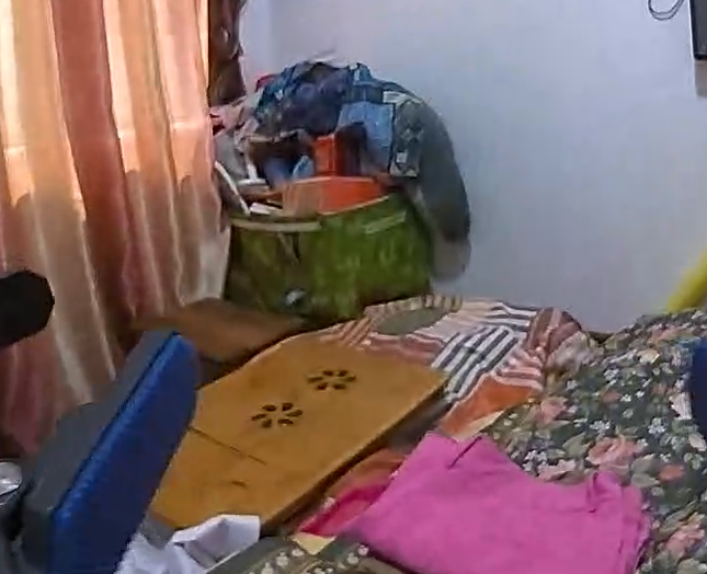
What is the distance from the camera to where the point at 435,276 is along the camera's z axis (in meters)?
2.149

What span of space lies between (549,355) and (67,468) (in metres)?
1.177

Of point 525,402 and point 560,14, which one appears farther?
point 560,14

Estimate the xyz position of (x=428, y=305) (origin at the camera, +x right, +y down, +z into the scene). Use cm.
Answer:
(15.7, 3.9, 144.6)

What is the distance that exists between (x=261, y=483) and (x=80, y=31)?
1.386m

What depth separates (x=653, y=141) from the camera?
1559 millimetres

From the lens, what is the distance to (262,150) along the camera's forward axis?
2017 millimetres

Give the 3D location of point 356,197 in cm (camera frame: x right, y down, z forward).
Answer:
(0.9, -24.6, 186.8)

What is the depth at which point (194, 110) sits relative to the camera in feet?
6.540

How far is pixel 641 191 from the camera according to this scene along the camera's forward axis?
162.3cm

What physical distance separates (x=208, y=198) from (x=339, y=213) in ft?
1.480

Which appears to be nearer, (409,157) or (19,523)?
(19,523)

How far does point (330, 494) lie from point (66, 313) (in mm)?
1107

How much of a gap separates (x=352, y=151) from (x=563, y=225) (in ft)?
2.058

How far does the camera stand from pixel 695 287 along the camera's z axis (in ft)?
5.181

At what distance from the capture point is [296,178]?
193.6 cm

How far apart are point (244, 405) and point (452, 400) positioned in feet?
1.152

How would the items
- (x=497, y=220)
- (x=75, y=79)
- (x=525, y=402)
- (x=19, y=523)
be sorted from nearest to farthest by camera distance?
(x=19, y=523) → (x=525, y=402) → (x=75, y=79) → (x=497, y=220)

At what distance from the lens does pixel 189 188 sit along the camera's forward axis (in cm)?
196.2

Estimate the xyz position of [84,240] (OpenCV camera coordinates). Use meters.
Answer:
(-0.716, -0.099, 1.710)

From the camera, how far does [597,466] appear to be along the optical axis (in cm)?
72.1

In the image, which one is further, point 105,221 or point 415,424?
point 105,221

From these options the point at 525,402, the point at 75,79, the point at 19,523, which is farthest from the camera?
the point at 75,79
